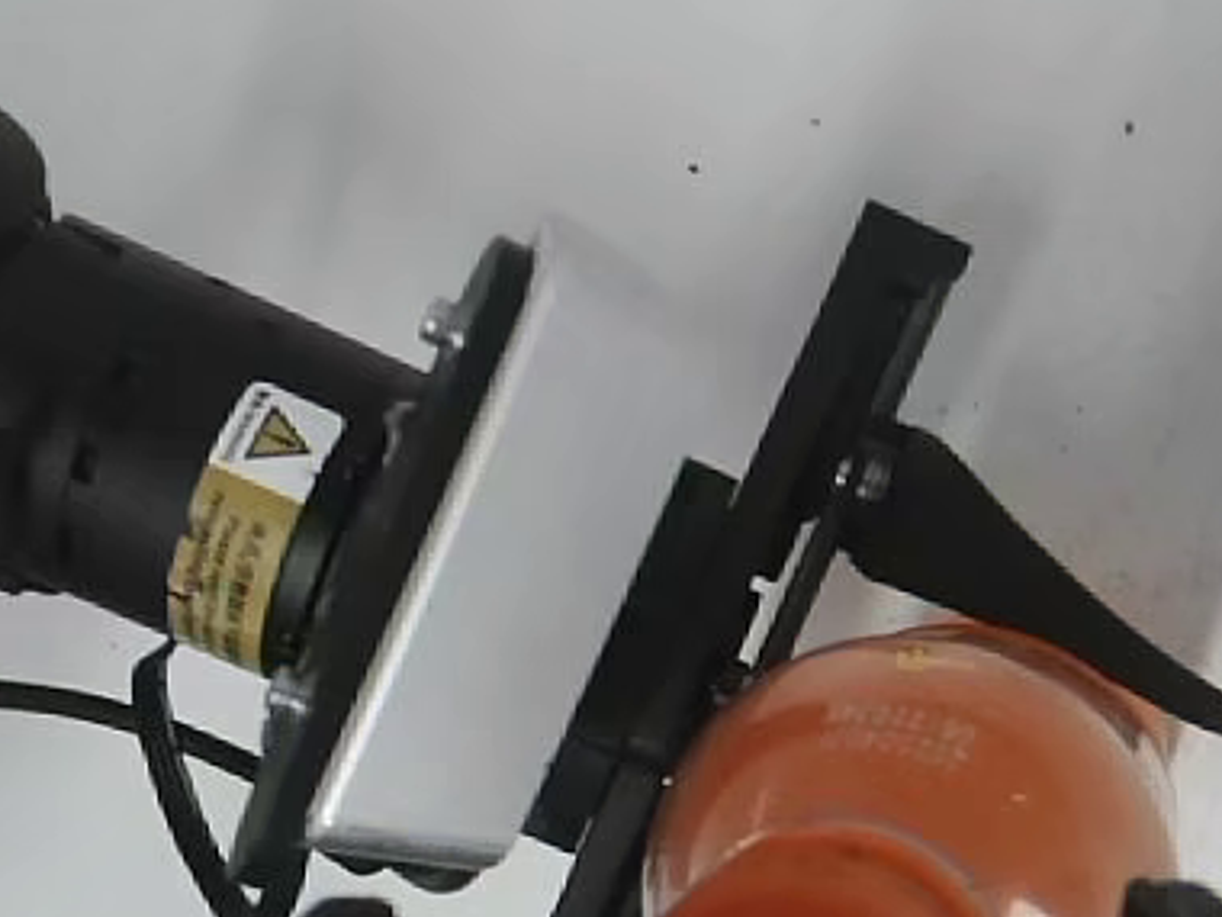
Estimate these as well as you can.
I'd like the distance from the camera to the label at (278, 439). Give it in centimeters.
22.8 centimeters.

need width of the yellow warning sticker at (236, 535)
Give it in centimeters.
1.5 centimeters.

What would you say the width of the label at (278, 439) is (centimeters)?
1.5 centimeters.

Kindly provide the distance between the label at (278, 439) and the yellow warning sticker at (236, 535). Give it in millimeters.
15 millimeters.

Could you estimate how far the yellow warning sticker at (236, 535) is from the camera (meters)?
0.227 meters.

